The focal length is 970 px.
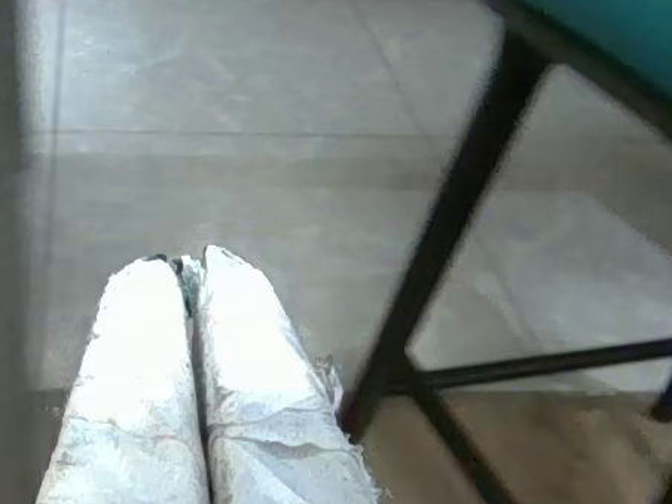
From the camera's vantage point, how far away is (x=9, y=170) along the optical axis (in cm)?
41.7

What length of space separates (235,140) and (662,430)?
2.419 ft

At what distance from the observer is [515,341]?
123.6 cm

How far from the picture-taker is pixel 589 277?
1.36 meters

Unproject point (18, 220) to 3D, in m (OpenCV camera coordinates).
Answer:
(-0.147, -0.016, 0.437)

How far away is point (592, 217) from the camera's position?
148.4 cm

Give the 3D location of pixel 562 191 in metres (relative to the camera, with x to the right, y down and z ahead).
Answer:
(0.315, -0.084, 1.527)

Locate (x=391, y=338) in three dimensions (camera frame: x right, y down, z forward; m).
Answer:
(0.046, 0.078, 0.892)

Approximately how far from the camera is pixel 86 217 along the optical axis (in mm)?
1306

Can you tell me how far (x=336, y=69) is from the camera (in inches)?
70.17

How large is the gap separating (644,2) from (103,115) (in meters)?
1.13

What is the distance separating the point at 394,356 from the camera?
0.90 meters

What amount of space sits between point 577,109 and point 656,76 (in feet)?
3.99

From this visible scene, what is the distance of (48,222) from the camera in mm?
1299

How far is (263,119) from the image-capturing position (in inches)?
62.96

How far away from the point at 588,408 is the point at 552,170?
0.51 metres

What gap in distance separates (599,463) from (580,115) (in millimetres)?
787
